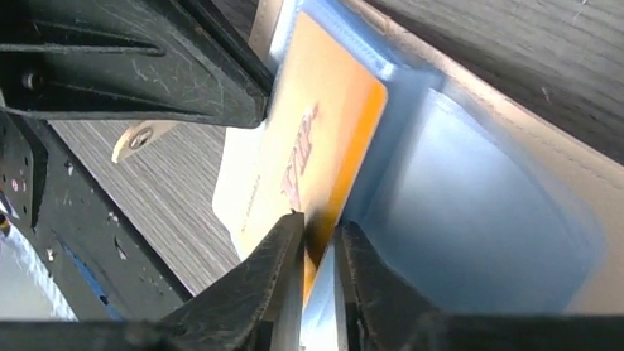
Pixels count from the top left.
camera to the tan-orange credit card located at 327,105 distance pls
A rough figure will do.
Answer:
~6 inches
